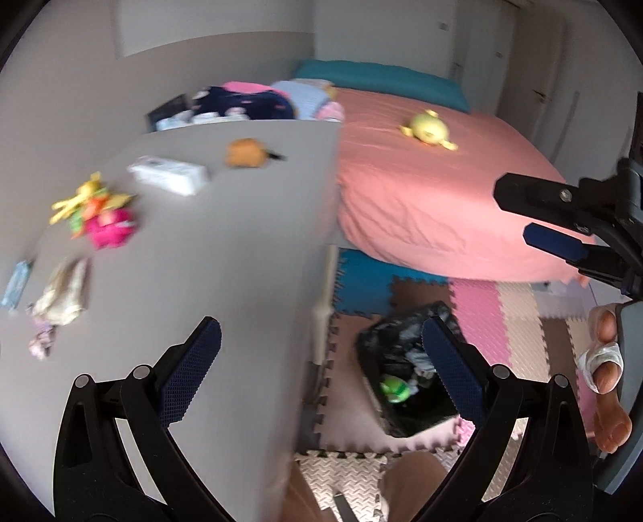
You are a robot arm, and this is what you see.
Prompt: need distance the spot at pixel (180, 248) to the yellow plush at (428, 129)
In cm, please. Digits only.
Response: 106.6

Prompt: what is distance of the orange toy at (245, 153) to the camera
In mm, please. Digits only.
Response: 254

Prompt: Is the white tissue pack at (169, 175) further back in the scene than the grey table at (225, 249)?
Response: Yes

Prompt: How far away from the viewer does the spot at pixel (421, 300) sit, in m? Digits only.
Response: 0.984

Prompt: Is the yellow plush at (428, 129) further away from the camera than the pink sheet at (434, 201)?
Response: Yes

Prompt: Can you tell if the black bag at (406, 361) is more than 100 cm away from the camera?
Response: No

